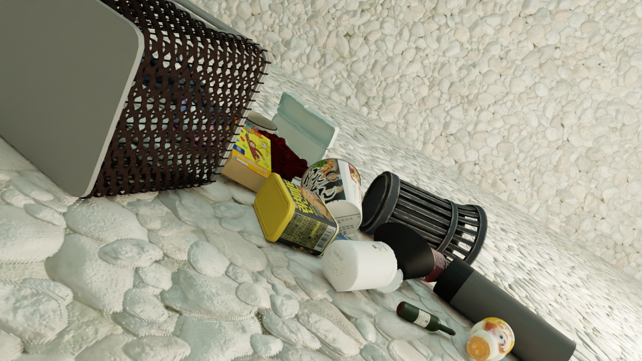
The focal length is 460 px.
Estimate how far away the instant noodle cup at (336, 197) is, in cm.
88.6
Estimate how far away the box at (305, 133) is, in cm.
122.2
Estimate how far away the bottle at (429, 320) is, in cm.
72.7
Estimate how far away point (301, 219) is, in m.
0.734
